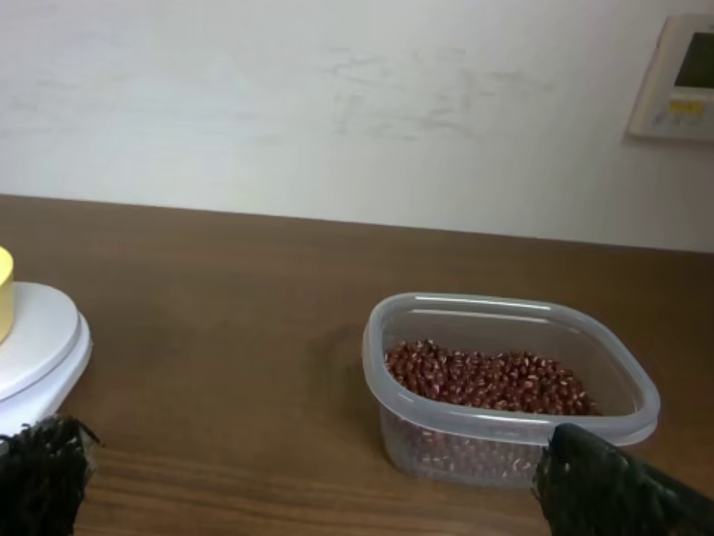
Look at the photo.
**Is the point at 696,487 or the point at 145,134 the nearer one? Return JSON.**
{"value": "point at 696,487"}

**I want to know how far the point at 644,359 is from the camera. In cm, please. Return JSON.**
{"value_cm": 43.2}

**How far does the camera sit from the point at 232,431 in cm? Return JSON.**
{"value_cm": 31.0}

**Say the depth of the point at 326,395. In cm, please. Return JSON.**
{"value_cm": 35.0}

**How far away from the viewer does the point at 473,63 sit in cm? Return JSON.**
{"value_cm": 54.4}

